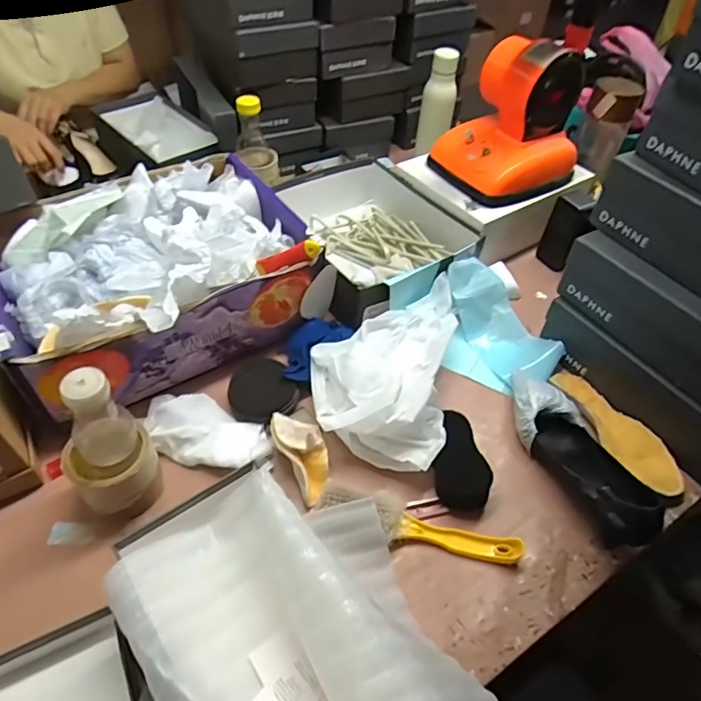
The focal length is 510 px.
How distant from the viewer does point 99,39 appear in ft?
3.58

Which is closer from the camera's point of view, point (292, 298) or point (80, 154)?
point (292, 298)

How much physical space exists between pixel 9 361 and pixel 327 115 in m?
0.76

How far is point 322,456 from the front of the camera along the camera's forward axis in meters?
0.61

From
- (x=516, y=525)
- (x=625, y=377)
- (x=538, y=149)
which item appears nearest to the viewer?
(x=516, y=525)

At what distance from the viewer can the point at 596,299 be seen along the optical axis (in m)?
0.68

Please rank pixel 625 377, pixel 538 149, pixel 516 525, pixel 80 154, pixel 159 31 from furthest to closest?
pixel 159 31, pixel 80 154, pixel 538 149, pixel 625 377, pixel 516 525

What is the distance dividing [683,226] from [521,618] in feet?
1.54

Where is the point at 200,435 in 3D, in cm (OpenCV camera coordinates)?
(-18.4, 10.4, 62.7)

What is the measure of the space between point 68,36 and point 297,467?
1.04 metres

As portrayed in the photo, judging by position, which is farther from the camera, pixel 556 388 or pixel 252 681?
pixel 556 388

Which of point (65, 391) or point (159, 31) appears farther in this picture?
point (159, 31)

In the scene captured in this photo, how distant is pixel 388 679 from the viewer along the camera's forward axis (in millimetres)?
398

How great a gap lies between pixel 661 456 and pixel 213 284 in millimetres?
610

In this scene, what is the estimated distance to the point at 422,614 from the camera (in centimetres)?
53.3

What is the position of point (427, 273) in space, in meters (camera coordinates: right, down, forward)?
(0.118, -0.118, 0.781)

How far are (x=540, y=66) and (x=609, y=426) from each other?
53.2 centimetres

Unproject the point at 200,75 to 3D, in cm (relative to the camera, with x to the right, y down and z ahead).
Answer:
(-30.7, -56.1, 104.6)

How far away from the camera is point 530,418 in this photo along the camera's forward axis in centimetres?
64.9

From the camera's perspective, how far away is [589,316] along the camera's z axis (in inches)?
27.40

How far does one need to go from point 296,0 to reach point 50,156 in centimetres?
51.1

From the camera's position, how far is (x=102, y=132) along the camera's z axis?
42.87 inches

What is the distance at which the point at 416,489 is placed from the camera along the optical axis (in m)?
0.62
